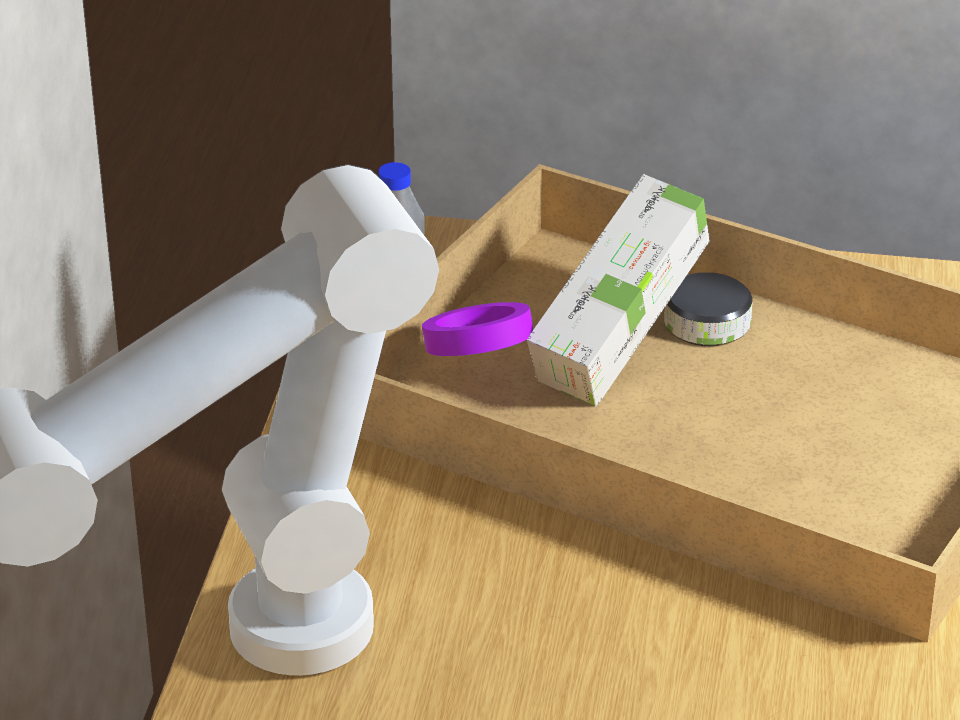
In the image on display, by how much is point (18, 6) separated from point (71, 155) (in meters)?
0.24

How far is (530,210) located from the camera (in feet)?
8.89

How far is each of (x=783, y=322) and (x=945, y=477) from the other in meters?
0.28

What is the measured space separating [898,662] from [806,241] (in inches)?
36.97

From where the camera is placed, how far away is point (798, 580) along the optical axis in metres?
2.27

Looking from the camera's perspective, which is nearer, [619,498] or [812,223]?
[619,498]

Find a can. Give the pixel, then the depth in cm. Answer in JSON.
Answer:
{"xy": [709, 309], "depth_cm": 256.2}

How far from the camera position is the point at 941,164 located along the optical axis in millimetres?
2973

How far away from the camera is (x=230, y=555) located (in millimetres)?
2323

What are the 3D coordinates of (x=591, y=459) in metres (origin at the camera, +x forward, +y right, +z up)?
(2.320, 0.097, -0.087)

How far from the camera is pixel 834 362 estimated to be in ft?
8.37

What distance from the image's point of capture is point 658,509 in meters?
2.31

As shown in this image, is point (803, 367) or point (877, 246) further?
point (877, 246)

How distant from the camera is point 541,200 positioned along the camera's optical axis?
2.73 m

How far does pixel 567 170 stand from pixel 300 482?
1.03 m

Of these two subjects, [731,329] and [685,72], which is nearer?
[731,329]

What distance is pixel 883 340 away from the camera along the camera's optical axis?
2579 millimetres

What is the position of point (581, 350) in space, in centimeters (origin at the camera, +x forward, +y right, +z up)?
(244.7, 9.3, 0.9)
